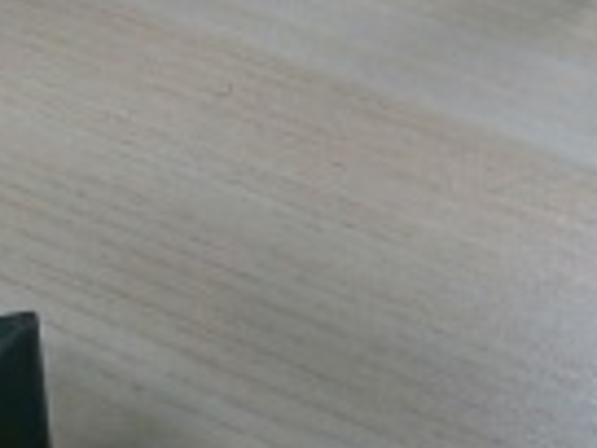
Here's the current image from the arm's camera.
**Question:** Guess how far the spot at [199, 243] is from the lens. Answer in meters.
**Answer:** Estimated at 0.156m.

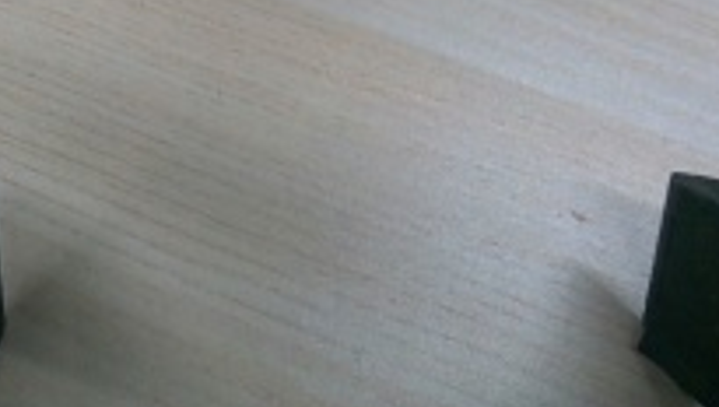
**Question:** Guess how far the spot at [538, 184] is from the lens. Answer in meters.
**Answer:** Estimated at 0.155m.

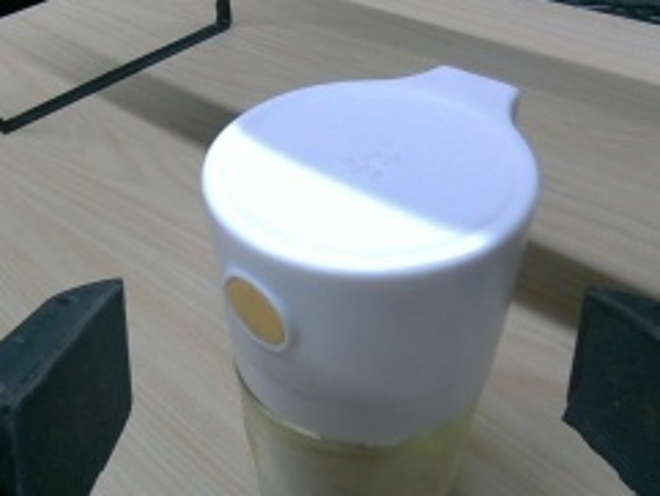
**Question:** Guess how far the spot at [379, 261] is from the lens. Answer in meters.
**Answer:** Estimated at 0.095m.

